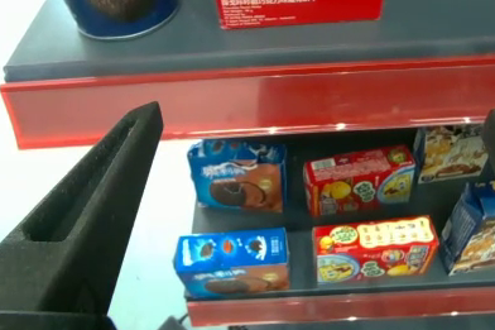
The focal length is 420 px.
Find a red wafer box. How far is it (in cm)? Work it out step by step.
Position in the image: (357, 181)
Endpoints: (306, 189), (413, 173)
Span in the image = √((413 − 306)² + (189 − 173)²) = 108 px
Actual span ≈ 15.1 cm
Distance from the camera = focal length × actual span / span in the image = 420 × 15.1 / 108 = 58.7 cm
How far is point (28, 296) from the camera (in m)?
0.07
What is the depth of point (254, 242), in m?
0.51
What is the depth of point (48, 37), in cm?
25.6
